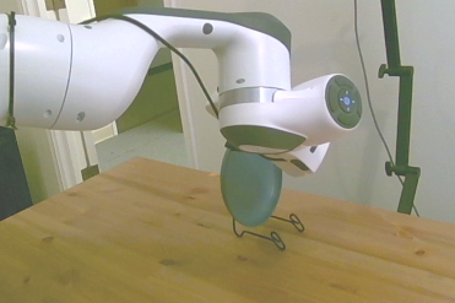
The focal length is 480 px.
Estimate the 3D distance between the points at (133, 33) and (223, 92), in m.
0.161
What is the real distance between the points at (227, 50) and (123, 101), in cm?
18.9
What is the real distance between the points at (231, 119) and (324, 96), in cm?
11.5
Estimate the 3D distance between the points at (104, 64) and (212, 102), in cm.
33.1
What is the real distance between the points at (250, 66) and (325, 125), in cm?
11.5
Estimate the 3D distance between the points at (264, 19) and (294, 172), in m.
0.297
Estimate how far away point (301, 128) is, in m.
0.592
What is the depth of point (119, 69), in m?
0.465
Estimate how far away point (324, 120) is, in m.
0.579
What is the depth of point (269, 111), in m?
0.581
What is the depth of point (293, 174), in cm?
80.6
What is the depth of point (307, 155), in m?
0.723
